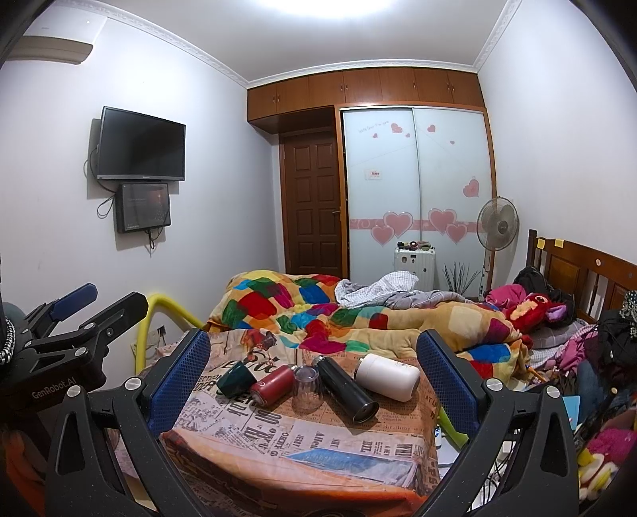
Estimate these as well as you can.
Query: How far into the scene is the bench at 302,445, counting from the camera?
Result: 1.2 ft.
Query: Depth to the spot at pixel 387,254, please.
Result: 7.6 ft.
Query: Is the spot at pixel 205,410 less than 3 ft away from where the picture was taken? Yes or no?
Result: Yes.
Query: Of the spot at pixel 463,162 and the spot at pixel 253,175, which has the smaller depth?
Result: The spot at pixel 463,162.
